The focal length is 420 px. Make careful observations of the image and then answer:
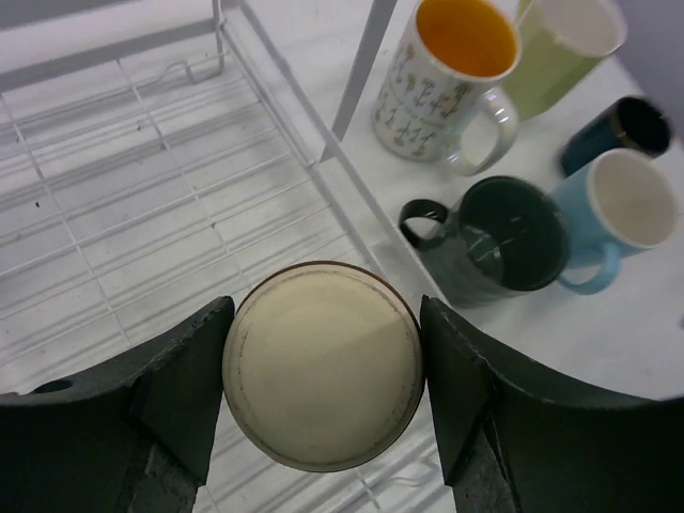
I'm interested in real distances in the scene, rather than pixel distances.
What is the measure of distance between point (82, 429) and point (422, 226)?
34.4 centimetres

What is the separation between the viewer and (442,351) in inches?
4.91

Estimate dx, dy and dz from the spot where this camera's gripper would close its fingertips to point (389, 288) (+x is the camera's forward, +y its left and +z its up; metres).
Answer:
(-0.018, -0.021, 0.016)

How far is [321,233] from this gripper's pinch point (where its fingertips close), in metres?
0.220

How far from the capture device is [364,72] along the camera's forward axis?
224 millimetres

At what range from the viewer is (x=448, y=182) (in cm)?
40.6

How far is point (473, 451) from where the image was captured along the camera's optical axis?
0.096 meters

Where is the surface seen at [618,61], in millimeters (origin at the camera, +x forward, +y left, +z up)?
(555, -364, 267)

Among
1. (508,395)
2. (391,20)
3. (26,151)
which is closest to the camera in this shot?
(508,395)

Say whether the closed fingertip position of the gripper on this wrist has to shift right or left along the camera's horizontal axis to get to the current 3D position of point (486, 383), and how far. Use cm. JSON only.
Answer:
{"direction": "right", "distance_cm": 3.7}

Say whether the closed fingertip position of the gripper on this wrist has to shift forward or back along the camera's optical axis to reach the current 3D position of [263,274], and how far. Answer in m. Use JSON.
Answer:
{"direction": "forward", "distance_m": 0.193}

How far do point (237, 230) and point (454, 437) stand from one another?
27.5 cm

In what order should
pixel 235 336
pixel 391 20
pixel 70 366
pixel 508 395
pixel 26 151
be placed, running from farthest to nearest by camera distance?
pixel 391 20 → pixel 26 151 → pixel 70 366 → pixel 235 336 → pixel 508 395

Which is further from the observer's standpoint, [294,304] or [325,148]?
[325,148]

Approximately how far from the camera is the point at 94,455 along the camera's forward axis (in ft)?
0.223

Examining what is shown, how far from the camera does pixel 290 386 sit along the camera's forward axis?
12.0 centimetres

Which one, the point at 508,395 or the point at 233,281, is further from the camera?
the point at 233,281

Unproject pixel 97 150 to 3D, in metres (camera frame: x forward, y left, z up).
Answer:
(0.343, 0.209, 0.091)

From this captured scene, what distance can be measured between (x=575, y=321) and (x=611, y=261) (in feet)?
0.347

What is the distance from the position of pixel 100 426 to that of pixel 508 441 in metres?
0.072

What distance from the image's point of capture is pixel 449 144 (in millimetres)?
378

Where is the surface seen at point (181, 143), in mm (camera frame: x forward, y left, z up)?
(361, 146, 101)

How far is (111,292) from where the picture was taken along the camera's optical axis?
1.026 ft

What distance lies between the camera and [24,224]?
1.029 feet

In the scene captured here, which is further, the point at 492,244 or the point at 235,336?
the point at 492,244

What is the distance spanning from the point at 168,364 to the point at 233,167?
29.5 centimetres

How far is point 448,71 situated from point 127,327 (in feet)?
0.980
